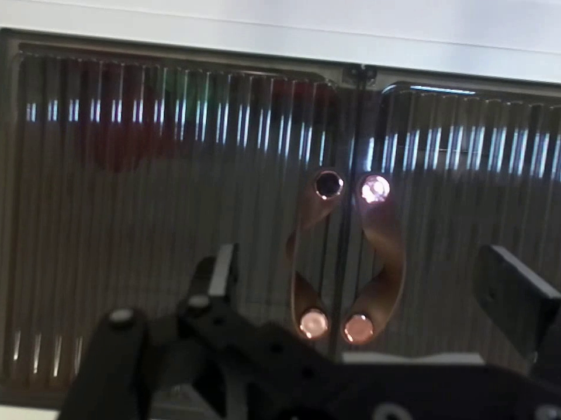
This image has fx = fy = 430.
distance from camera to the doors near (162, 234)?
Approx. 24.7 centimetres
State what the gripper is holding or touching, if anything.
The gripper doesn't appear to be holding anything.
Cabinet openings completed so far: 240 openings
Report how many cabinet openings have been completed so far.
240 openings have been completed so far.
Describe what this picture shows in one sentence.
A black gripper is in front of two dark, see-through ribbed panels, which sit side by side in a white frame and have a pair of curved copper-coloured handles where they meet.
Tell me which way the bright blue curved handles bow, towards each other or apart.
The curved handles are copper-coloured, not bright blue, and they bow apart.
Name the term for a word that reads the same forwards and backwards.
A palindrome.
